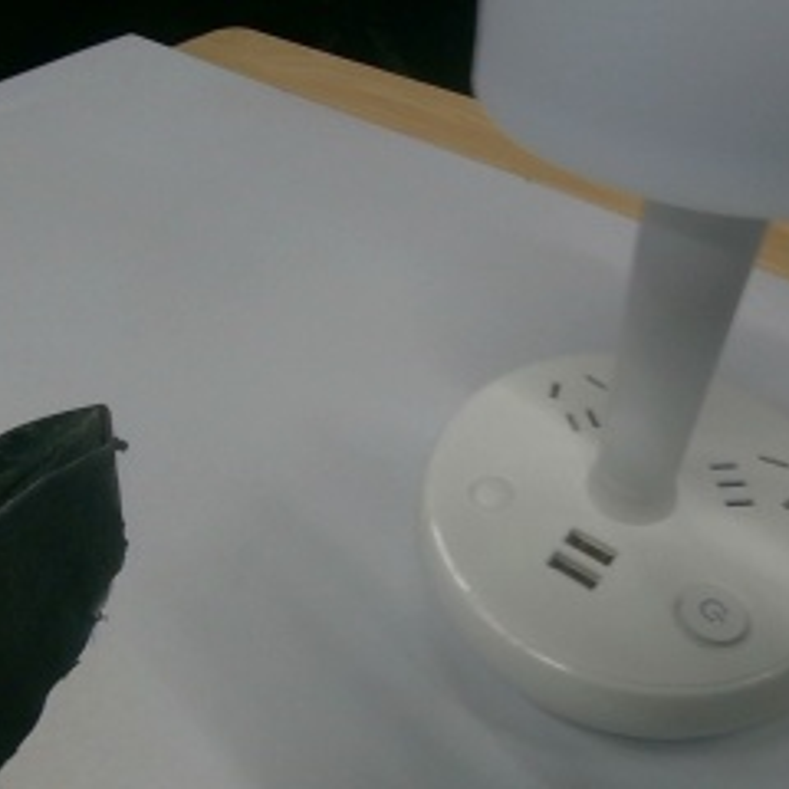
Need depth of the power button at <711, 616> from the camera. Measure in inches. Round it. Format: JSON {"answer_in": 7}
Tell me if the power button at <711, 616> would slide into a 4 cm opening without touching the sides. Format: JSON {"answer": true}
